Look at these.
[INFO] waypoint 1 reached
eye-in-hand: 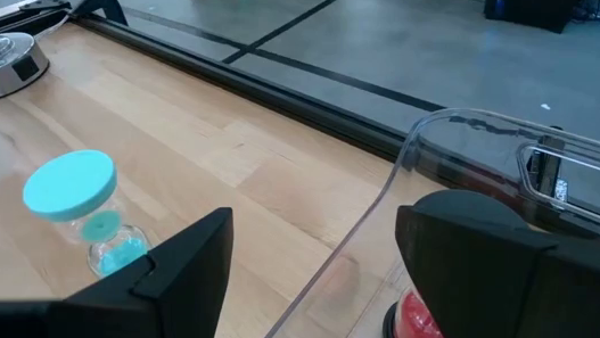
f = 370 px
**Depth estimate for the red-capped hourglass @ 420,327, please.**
Around 7.1 inches

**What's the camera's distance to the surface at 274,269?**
Around 9.9 inches

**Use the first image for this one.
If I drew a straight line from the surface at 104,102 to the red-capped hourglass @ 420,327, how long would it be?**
Around 15.5 inches

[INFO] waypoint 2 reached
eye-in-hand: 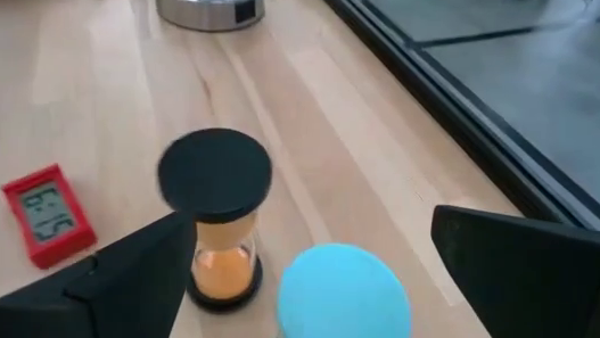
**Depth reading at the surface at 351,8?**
Around 17.5 inches

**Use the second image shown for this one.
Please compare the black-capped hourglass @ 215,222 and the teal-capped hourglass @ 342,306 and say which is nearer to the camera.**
The teal-capped hourglass

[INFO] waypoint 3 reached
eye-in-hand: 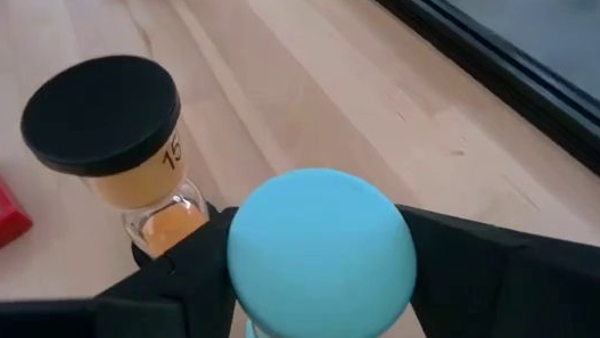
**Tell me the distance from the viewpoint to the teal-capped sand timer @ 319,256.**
Around 3.3 inches

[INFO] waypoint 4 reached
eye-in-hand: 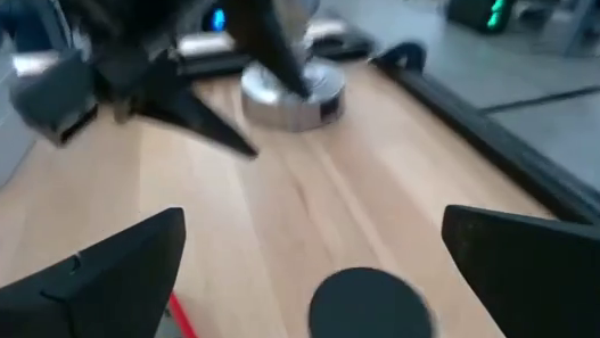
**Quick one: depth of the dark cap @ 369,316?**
Around 5.5 inches

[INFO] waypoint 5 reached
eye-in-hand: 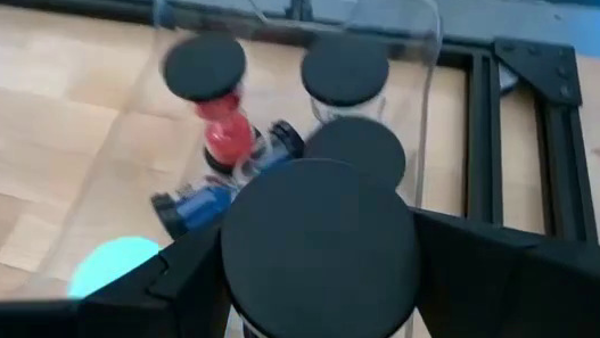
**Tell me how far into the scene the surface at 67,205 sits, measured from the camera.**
Around 10.7 inches

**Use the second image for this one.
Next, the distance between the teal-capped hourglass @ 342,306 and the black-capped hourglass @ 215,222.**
Around 2.2 inches

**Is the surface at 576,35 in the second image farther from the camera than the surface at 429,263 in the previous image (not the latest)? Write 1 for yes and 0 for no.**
1

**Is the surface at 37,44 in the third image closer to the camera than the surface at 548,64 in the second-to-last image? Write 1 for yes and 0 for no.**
1

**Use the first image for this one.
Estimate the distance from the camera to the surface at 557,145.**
Around 7.4 inches

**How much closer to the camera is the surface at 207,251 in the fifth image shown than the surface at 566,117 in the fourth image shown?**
79.3 inches

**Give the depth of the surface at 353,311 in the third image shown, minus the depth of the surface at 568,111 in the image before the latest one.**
-81.4 inches

